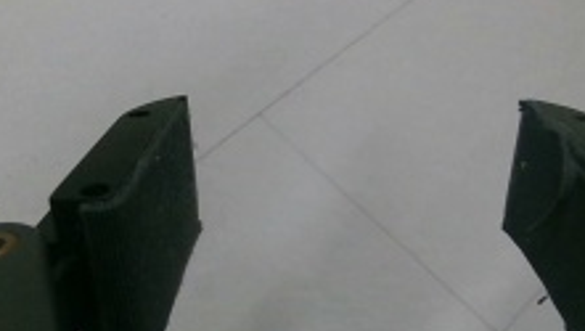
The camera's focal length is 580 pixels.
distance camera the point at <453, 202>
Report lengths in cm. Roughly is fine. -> Depth: 16 cm.
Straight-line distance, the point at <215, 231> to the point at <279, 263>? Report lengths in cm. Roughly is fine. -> approx 2 cm
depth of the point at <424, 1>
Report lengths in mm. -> Around 201 mm.
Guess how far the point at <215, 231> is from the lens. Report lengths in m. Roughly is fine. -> The point at <215, 231> sits about 0.16 m away.
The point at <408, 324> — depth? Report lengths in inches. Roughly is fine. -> Close to 6 in.
